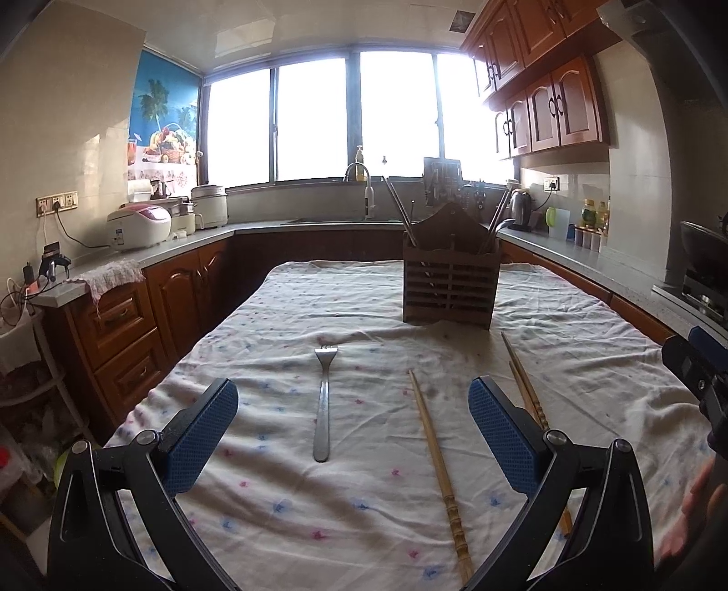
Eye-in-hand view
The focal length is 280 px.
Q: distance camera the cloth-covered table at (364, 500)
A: 15.6 cm
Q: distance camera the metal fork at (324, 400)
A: 26.3 cm
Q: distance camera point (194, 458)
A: 6.8 cm
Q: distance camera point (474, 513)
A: 13.4 cm
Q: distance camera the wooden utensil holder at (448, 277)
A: 39.1 cm
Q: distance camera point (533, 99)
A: 99.1 cm
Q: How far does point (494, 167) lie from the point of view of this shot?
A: 181.7 cm
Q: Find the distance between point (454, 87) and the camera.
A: 165.9 cm
